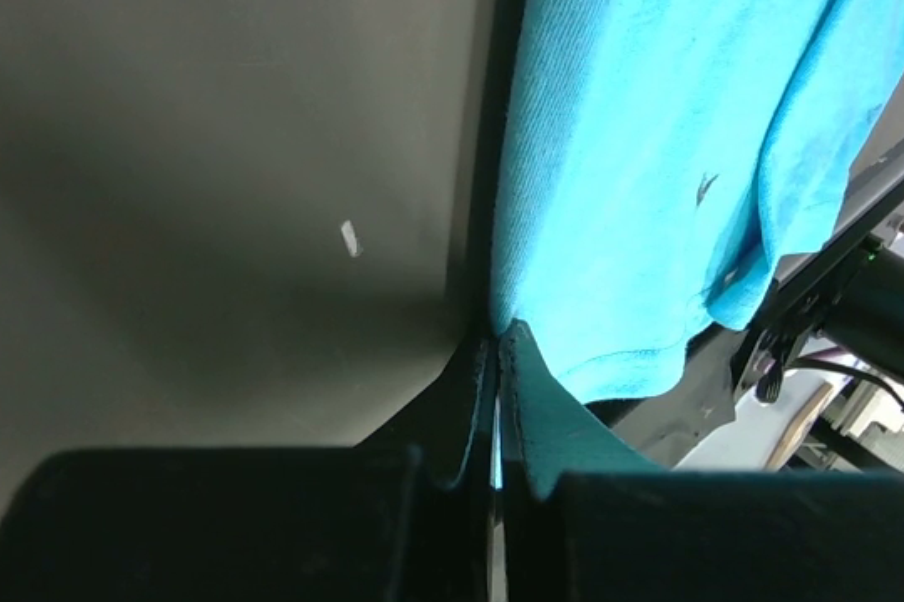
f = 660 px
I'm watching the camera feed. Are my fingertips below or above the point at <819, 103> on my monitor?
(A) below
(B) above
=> A
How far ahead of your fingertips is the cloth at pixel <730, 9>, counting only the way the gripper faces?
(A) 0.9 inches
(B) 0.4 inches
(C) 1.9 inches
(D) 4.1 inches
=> C
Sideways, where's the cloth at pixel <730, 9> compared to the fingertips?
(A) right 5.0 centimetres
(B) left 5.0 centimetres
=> A
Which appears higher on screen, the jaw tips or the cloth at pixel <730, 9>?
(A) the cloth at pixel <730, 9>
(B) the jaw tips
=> A
